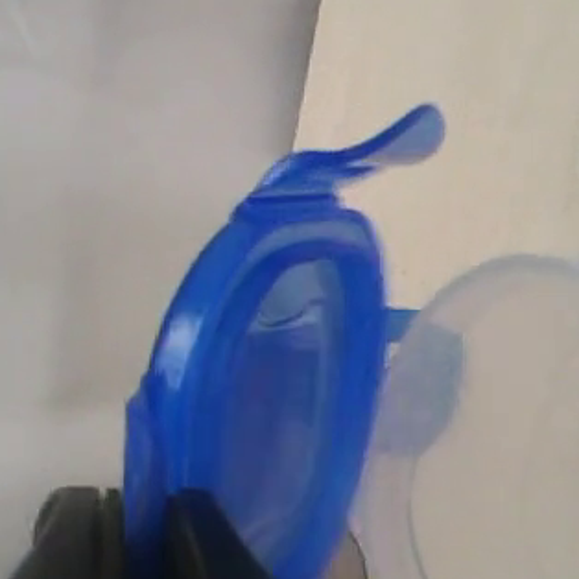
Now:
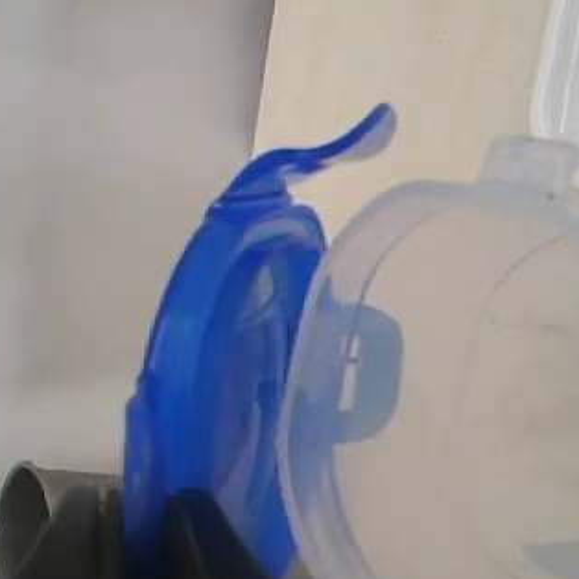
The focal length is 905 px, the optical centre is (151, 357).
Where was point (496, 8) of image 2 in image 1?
[549, 45]
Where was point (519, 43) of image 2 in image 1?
[572, 81]
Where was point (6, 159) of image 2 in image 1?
[46, 183]
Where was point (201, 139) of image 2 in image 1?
[238, 163]
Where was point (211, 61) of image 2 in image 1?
[249, 87]
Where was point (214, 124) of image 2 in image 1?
[251, 149]
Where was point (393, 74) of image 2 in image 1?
[439, 106]
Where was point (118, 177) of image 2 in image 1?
[156, 202]
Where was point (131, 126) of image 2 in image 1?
[170, 150]
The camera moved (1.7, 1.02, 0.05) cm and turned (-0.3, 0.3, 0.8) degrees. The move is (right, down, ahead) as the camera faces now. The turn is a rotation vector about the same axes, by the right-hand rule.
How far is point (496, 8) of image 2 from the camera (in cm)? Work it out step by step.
In image 1: (549, 45)
Lens distortion: small
Without the rotation = (549, 45) rotated by (0.3, -0.3, -0.8) degrees = (540, 35)
Parallax in x = 540 - 496 = 44 px
Pixels from centre = 540 - 151 = 389 px
Depth = (focal length * move right - pixels from centre * move ahead) / parallax = (905 * 1.7 - 389 * 0.05) / 44 = (1538.5 - 19.45) / 44 = 1519.05 / 44 = 34.5 cm
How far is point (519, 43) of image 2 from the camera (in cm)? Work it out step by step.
In image 1: (572, 81)
Lens distortion: small
Without the rotation = (572, 81) rotated by (0.3, -0.3, -0.8) degrees = (563, 71)
Parallax in x = 563 - 519 = 44 px
Pixels from centre = 563 - 151 = 412 px
Depth = (focal length * move right - pixels from centre * move ahead) / parallax = (905 * 1.7 - 412 * 0.05) / 44 = (1538.5 - 20.6) / 44 = 1517.9 / 44 = 34.5 cm
